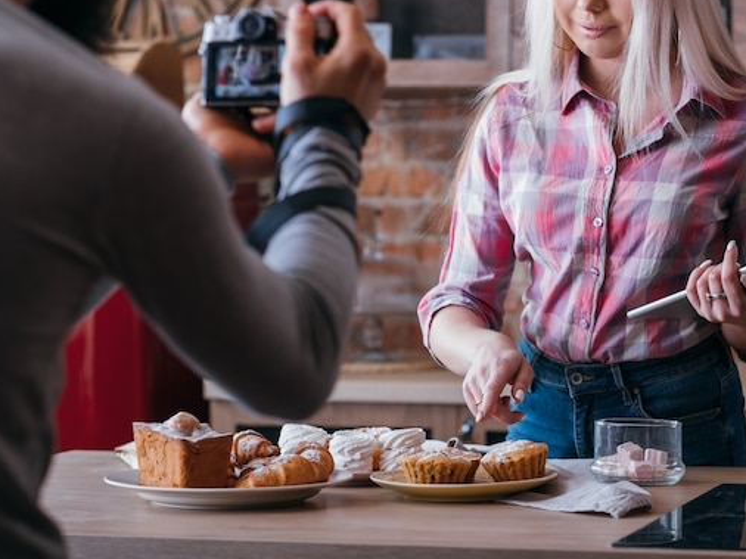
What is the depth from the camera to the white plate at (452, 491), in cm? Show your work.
Edges: (369, 477), (557, 477)
Actual size parallel to the image plane ~ 20.4 cm
Size in the image = 557 - 369 = 188 px
Focal length ~ 1940 px
Distance from the camera = focal length * actual size / size in the image = 1940 * 20.4 / 188 = 210.5 cm
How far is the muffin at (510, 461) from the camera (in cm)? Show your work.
Edges: (480, 462), (548, 457)
Actual size parallel to the image plane ~ 7.5 cm
Size in the image = sqrt((548 - 480)**2 + (462 - 457)**2) = 68 px
Distance from the camera = focal length * actual size / size in the image = 1940 * 7.5 / 68 = 214.0 cm
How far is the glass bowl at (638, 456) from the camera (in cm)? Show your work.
Edges: (591, 466), (685, 466)
Actual size parallel to the image plane ~ 10.8 cm
Size in the image = 685 - 591 = 94 px
Distance from the camera = focal length * actual size / size in the image = 1940 * 10.8 / 94 = 222.9 cm
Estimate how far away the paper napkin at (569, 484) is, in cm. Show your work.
Edges: (511, 497), (645, 510)
Actual size parallel to the image plane ~ 14.5 cm
Size in the image = sqrt((645 - 511)**2 + (510 - 497)**2) = 135 px
Distance from the camera = focal length * actual size / size in the image = 1940 * 14.5 / 135 = 208.4 cm
